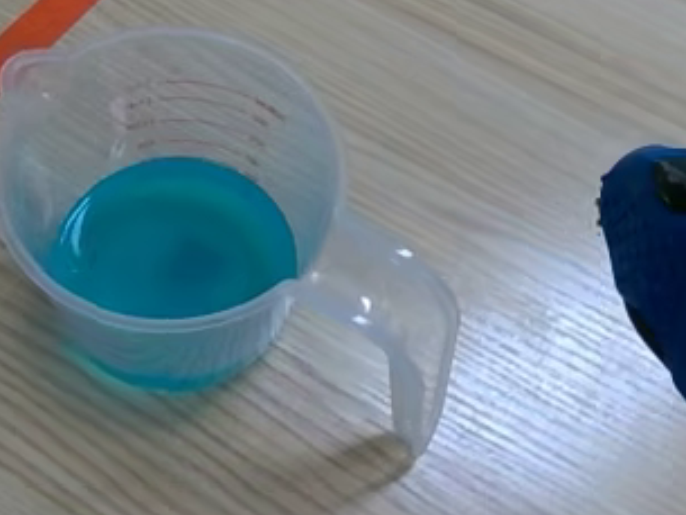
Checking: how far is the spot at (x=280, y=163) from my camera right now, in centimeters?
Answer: 26.6 centimeters
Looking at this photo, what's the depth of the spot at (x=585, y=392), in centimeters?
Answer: 31.2 centimeters
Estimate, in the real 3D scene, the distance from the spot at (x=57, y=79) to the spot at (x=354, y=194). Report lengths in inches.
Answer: 5.1 inches
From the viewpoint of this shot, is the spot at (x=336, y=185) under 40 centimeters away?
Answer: yes
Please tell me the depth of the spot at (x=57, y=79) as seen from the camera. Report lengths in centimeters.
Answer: 23.7 centimeters
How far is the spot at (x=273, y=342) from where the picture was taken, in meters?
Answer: 0.303 meters
